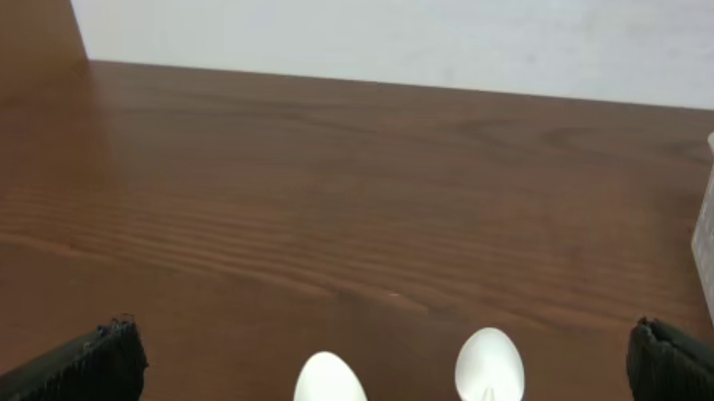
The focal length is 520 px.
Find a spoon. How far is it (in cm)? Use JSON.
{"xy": [489, 366], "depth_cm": 28.2}
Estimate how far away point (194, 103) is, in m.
0.59
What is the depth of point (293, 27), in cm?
61.2
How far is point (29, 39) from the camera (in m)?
0.61
